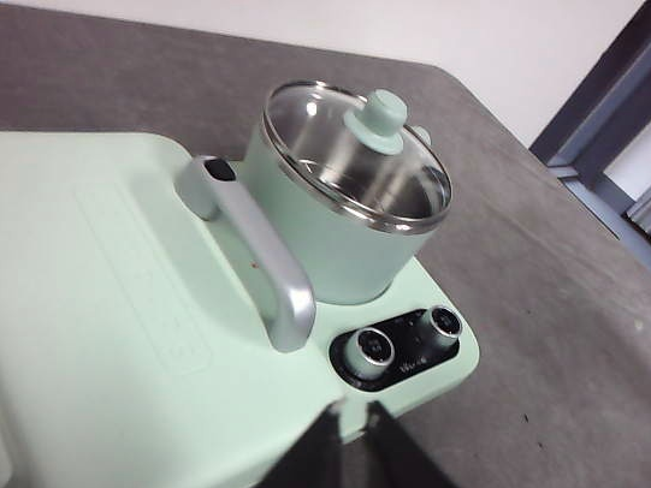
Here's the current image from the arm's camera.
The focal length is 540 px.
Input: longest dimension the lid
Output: 15.4cm
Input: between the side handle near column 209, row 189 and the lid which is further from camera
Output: the lid
